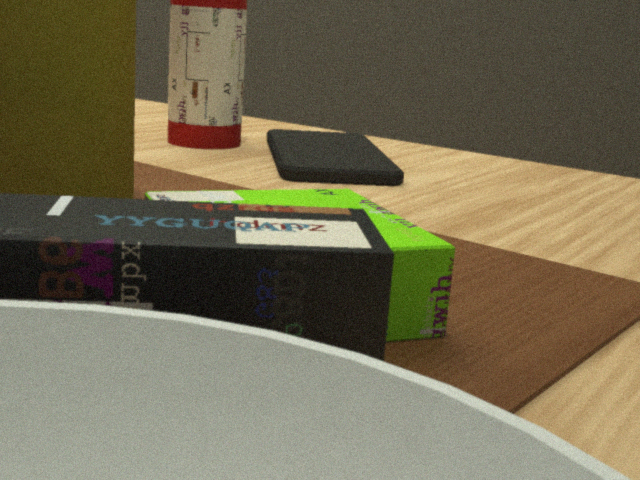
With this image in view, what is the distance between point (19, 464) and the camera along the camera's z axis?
0.136 meters

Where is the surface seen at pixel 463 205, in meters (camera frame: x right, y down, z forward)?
(0.072, -0.017, 0.437)

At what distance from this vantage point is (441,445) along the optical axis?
4.79 inches

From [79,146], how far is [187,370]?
0.206 meters

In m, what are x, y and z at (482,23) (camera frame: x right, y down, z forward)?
(0.633, -0.843, 3.376)

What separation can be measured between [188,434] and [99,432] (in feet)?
0.048

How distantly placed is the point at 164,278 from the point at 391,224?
10.2cm

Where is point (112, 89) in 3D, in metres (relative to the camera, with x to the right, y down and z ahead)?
(-0.080, -0.058, 0.335)

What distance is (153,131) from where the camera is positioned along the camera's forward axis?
59.9 centimetres

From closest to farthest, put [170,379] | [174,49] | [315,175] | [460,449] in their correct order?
[460,449] < [170,379] < [315,175] < [174,49]

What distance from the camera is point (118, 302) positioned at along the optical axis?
176mm

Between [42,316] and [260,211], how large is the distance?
69mm

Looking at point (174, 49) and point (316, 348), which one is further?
point (174, 49)

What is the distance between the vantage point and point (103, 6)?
32.3 cm

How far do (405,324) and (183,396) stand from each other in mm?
114

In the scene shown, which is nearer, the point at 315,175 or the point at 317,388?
the point at 317,388

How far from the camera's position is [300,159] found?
48.5 centimetres

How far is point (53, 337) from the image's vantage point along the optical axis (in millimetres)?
145

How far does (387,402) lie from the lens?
129 mm

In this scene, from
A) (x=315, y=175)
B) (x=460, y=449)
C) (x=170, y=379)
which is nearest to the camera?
(x=460, y=449)

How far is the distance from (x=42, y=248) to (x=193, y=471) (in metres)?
0.062

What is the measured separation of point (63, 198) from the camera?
0.203 metres
